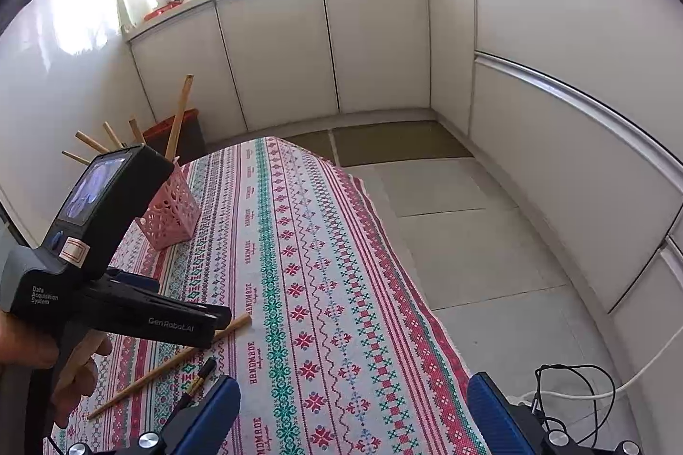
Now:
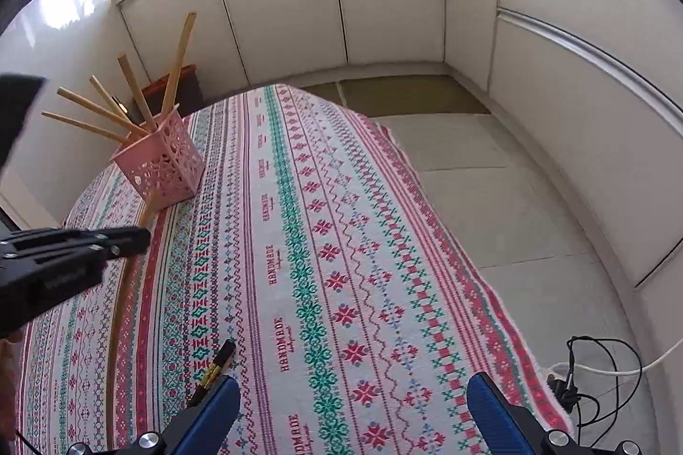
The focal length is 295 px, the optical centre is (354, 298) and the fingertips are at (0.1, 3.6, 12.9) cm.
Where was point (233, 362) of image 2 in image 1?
[214, 376]
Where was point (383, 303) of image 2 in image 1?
[335, 331]
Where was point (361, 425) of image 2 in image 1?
[310, 428]
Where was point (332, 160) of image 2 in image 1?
[306, 211]
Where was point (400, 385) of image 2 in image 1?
[344, 396]
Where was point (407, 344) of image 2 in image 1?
[351, 364]
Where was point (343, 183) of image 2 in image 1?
[312, 231]
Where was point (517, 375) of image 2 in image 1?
[453, 392]
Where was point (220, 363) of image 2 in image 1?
[203, 376]
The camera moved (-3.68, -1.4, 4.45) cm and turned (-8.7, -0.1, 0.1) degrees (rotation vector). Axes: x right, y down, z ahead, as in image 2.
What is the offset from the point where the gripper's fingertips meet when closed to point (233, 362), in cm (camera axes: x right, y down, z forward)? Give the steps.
Match in image 1: (214, 376)
Lens distortion: too large to triangulate
Depth by eye ~ 20.1 cm
Right of the camera ~ -8.9 cm
Down from the camera ~ 4.7 cm
Offset = (right, down, depth) - fingertips = (-8.9, 4.7, 20.1) - (0.1, 3.6, 12.9) = (-9.0, 1.1, 7.2) cm
Would the fingertips close on that exact spot? no
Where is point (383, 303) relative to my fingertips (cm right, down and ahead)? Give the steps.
Match in image 1: (335, 331)
Lens distortion: small
Without the rotation = (335, 331) rotated by (8.7, 0.1, -0.1) degrees = (336, 286)
Disparity in x = 336 - 383 = -47 px
Pixels from centre = 336 - 354 = -18 px
Depth = (focal length * move right - pixels from centre * move ahead) / disparity = (295 * (-3.68) - (-18) * 4.45) / (-47) = (-1085.6 - (-80.1)) / (-47) = -1005.5 / (-47) = 21.4 cm
Right of the camera = (x - centre x) * depth / focal length = (383 - 354) * 21.4 / 295 = 2.1 cm
Down from the camera = (y - centre y) * depth / focal length = (303 - 298) * 21.4 / 295 = 0.4 cm
Offset = (right, down, depth) - fingertips = (2.1, 0.4, 21.4) - (0.1, 3.6, 12.9) = (2.0, -3.2, 8.5) cm
Would the fingertips close on that exact spot? no
